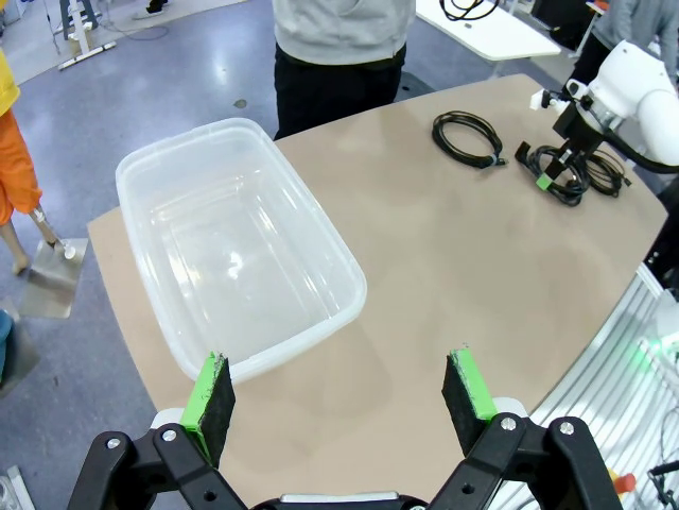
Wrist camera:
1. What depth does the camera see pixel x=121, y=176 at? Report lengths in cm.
43.4 centimetres
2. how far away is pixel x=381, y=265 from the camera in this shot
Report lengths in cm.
55.3 centimetres
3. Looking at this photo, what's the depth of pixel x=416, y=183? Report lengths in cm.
65.0 centimetres
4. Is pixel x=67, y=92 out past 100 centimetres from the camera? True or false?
True
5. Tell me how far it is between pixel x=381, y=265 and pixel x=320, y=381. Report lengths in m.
0.192 metres
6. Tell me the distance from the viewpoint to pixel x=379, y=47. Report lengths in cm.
76.6 centimetres
